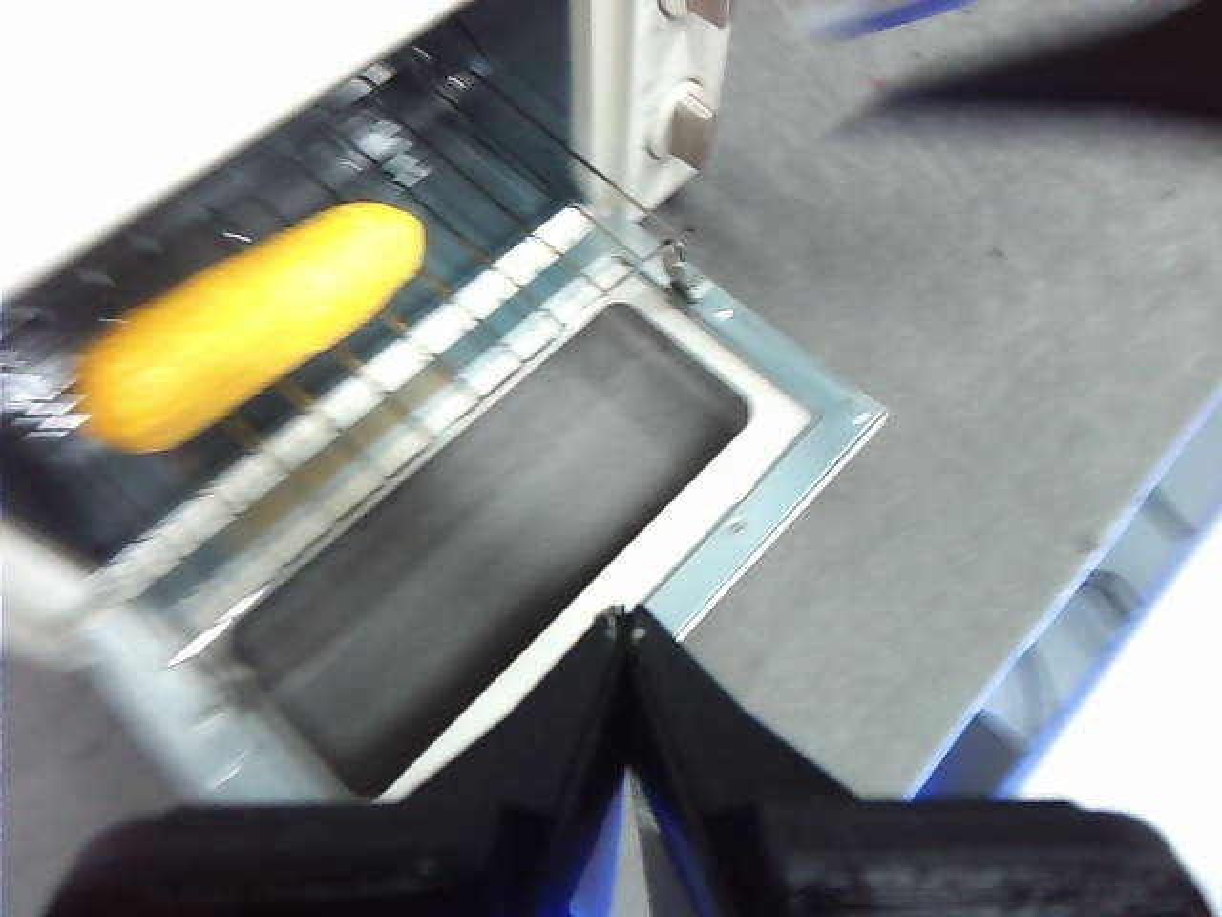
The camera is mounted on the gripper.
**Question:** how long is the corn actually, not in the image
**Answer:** 134 millimetres

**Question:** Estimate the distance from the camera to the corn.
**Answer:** 287 millimetres

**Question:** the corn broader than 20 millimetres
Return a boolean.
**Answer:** True

